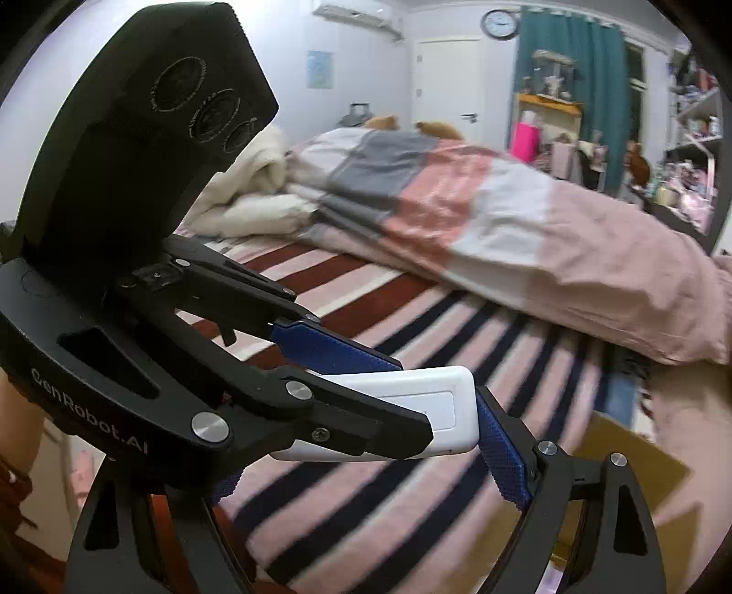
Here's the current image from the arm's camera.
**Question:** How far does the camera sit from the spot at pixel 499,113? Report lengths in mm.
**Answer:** 2087 millimetres

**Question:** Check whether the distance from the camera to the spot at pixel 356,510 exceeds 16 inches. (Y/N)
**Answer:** N

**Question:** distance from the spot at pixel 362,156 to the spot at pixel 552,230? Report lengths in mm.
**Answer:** 484 millimetres

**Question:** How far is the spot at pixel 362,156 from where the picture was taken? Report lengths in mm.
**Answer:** 643 millimetres

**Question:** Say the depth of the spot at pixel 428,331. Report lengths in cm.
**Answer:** 45.3 centimetres

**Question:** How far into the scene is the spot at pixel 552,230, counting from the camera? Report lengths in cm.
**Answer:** 41.3 centimetres

